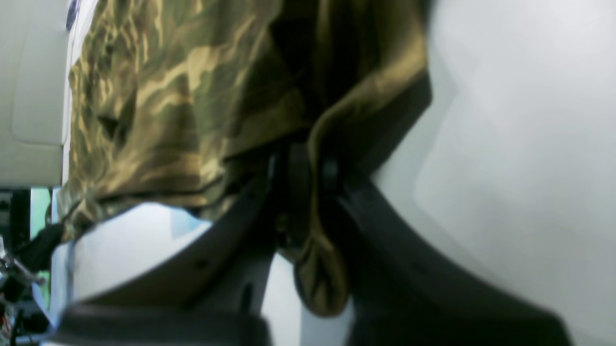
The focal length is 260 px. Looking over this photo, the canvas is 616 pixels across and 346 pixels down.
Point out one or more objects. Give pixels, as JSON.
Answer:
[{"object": "shirt", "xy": [168, 96]}]

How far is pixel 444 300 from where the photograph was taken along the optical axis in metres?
0.051

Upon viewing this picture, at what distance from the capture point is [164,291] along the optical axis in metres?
0.052

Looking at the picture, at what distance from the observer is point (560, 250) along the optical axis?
0.242 feet

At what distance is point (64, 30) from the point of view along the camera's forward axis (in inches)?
23.89
